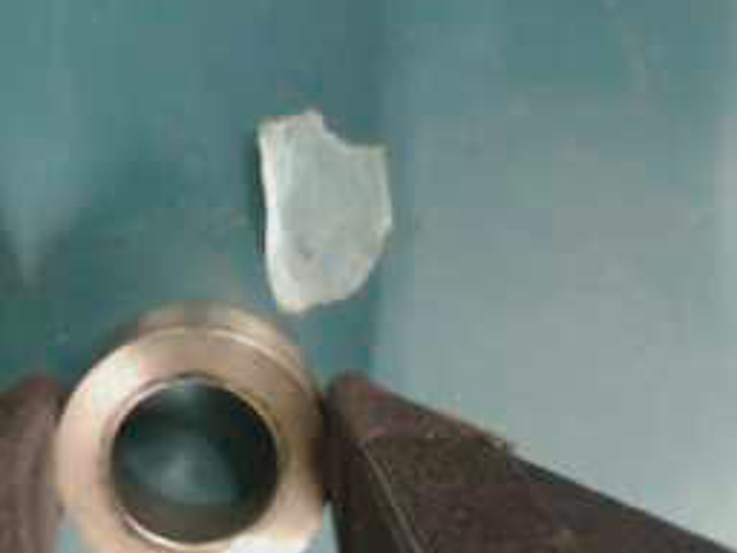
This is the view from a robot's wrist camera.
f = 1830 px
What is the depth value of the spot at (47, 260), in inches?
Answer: 6.4 inches
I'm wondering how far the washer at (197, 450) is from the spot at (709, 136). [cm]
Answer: 5.6 centimeters
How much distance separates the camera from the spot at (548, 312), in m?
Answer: 0.166 meters
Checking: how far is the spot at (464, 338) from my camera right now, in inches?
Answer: 6.6 inches
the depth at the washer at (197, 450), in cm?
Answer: 17.5 centimeters
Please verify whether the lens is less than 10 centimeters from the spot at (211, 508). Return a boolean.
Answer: false
